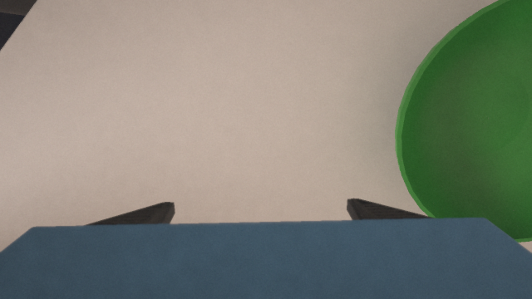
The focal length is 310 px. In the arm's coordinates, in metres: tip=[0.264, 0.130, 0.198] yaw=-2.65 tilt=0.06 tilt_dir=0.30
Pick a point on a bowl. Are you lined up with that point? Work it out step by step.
Bowl: at (473, 122)
Going straight down, the gripper lands at: (269, 128)
Offset right in the image ≈ 0.164 m
Offset up in the image ≈ 0.006 m
Image right, in the arm's axes = (cos(yaw), sin(yaw)) = (cos(-2.65), sin(-2.65)) = (-0.882, -0.472)
Image up, in the arm's axes = (-sin(yaw), cos(yaw)) = (0.472, -0.882)
Move = offset right · image right + offset up · image up = 0.164 · (-0.882, -0.472) + 0.006 · (0.472, -0.882) = (-0.142, -0.083) m
Goal = tip + move = (0.264, 0.130) + (-0.142, -0.083) = (0.122, 0.047) m
Length of the move = √((-0.142)² + (-0.083)²) = 0.164 m
Lined up (within 0.02 m)? 0.164 ≥ 0.02, so no
